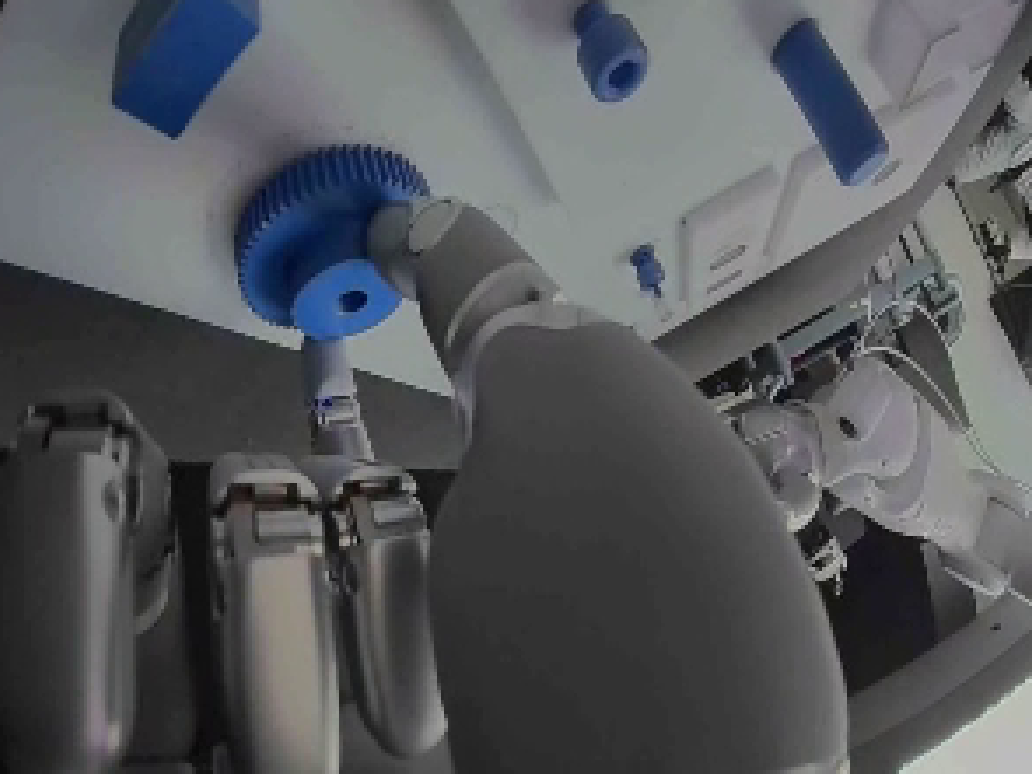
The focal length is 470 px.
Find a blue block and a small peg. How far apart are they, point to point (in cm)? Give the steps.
Blue block: at (187, 22), depth ≈ 4.7 cm
Small peg: at (613, 47), depth ≈ 7.6 cm
Offset across the image ≈ 6.6 cm
Depth offset = 7.6 - 4.7 = 2.9 cm
Straight-line distance = √(offset across the image² + depth offset²) = √(6.6² + 2.9²) = 7.2 cm
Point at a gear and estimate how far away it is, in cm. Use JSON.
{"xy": [341, 246], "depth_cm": 11.7}
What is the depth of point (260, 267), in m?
0.118
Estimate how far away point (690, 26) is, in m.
0.090
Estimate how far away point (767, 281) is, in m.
0.361
